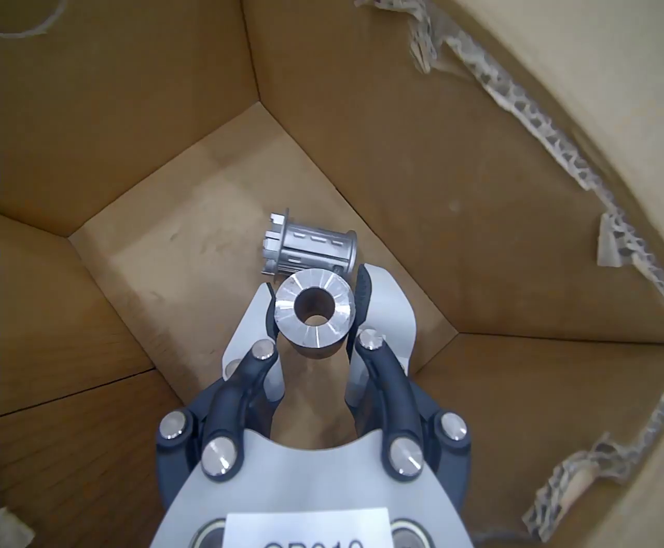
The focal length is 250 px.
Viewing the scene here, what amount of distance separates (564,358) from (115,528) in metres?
0.221

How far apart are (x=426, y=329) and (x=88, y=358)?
0.245 metres

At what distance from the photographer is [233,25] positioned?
0.168m

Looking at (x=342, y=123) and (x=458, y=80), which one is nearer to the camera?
(x=458, y=80)

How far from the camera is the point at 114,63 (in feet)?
0.453

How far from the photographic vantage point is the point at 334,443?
0.651 feet

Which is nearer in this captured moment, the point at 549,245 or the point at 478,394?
the point at 549,245

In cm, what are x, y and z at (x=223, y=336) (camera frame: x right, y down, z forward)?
(-8.4, 5.4, 20.5)

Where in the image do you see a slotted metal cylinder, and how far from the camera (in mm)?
(310, 251), 174 mm

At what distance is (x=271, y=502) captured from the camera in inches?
2.03

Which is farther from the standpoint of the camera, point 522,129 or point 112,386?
point 112,386

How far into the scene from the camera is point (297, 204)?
228 millimetres

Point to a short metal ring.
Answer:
(315,311)

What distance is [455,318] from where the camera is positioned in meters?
0.209

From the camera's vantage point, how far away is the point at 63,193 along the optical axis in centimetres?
17.7

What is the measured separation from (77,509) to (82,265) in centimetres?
18.6

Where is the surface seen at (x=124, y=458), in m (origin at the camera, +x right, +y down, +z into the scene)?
(-0.105, 0.097, 0.123)

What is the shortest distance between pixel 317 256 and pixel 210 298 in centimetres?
10.2

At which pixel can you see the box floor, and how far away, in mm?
[180,249], 214 mm

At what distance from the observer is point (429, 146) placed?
0.401 feet
